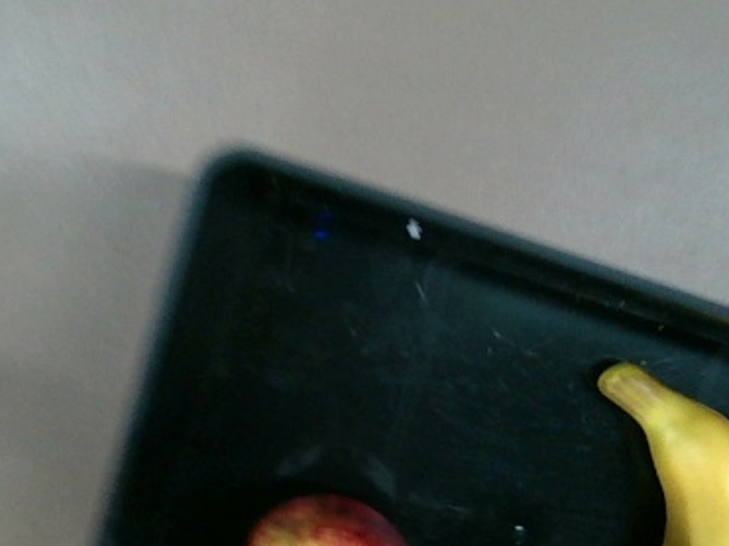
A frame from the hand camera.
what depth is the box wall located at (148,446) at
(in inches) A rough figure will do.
around 10 in
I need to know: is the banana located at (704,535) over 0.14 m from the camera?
yes
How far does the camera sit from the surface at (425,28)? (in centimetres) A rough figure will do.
around 31 cm
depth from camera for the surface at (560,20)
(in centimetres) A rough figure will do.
around 31 cm
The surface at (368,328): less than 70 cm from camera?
yes
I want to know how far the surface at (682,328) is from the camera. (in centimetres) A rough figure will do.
around 32 cm
